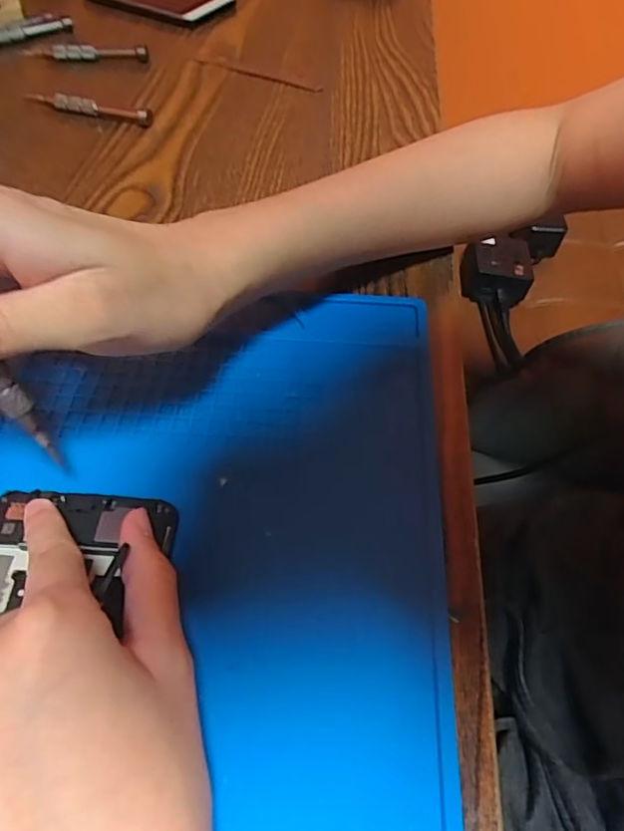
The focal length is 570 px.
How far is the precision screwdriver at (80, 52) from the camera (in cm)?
45.9
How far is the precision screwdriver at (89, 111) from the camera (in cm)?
40.6
